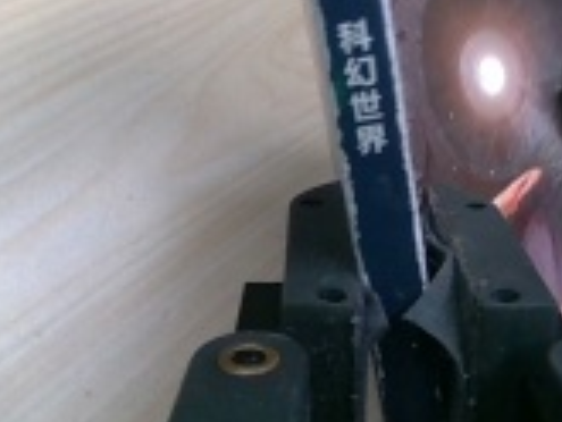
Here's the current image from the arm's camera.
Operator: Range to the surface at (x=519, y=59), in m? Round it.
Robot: The range from the camera to the surface at (x=519, y=59) is 0.18 meters.
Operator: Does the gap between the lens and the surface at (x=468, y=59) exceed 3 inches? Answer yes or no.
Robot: Yes
